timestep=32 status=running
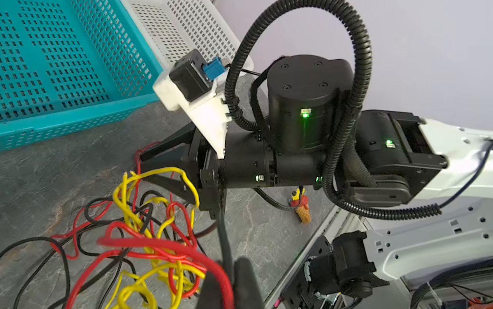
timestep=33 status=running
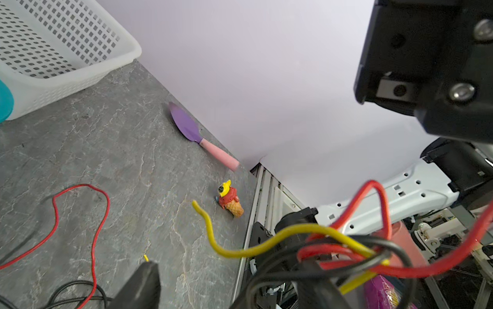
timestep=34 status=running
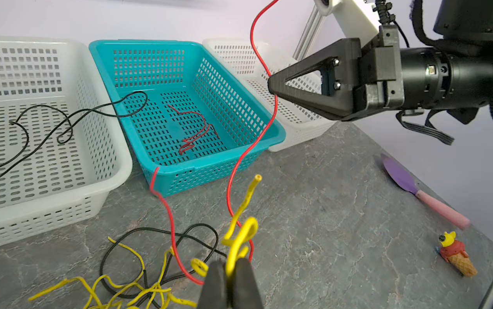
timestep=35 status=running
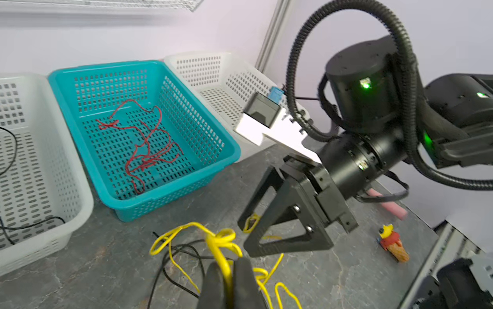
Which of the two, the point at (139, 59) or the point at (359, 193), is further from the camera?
the point at (139, 59)
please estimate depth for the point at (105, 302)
approx. 14.8 inches
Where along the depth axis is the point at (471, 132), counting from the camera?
approx. 9.5 inches
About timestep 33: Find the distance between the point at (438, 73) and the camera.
approx. 4.2 inches
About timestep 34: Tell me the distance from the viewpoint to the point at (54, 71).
approx. 18.0 inches
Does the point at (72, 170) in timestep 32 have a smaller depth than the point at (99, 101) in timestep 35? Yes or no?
yes
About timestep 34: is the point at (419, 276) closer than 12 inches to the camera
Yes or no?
no
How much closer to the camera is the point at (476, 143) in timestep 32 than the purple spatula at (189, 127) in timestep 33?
13.6 inches
